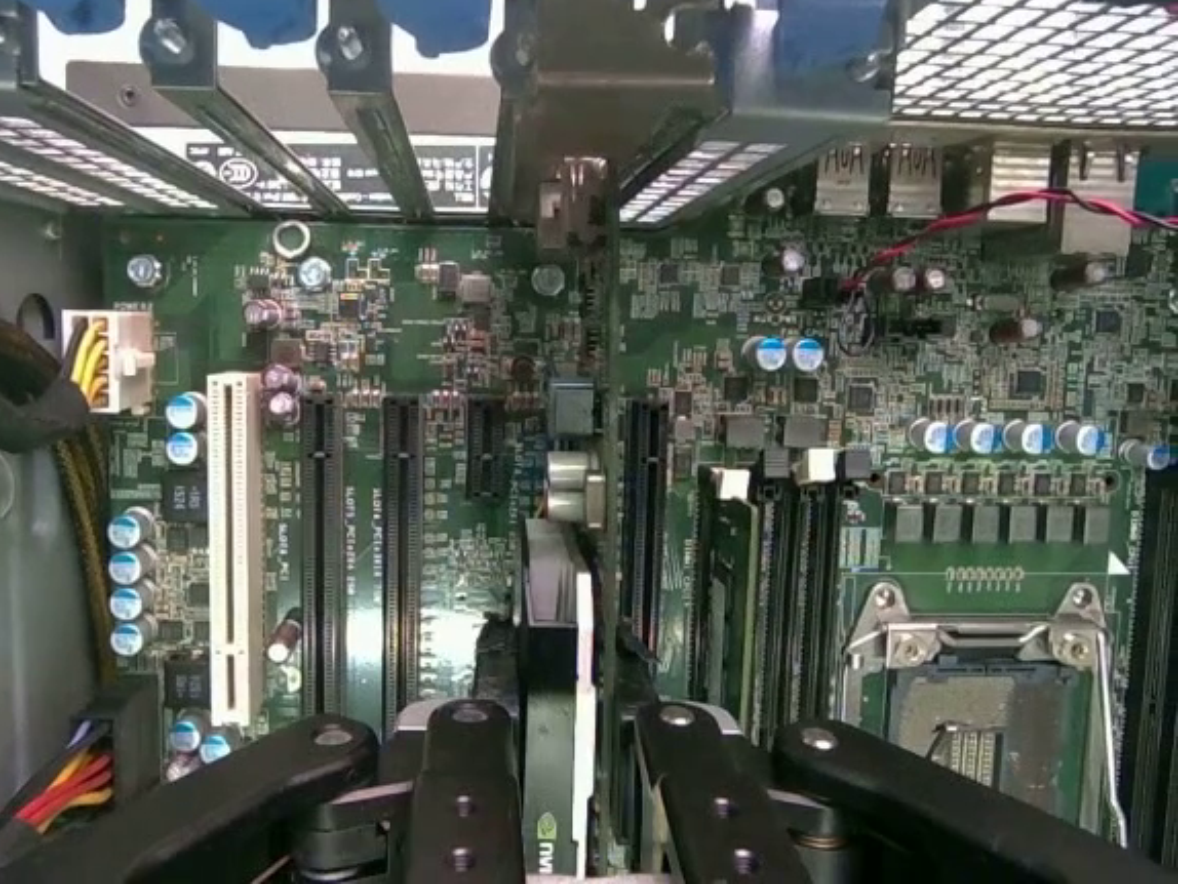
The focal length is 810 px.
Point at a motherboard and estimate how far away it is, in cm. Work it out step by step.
Pixel: (865, 515)
Endpoints: (114, 475), (1142, 534)
Size in the image = √((1142 − 114)² + (534 − 475)²) = 1030 px
Real size ≈ 27.4 cm
Distance = focal length × real size / size in the image = 810 × 27.4 / 1030 = 21.5 cm
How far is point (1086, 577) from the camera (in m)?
0.219
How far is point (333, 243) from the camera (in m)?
0.201
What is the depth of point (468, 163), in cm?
20.1
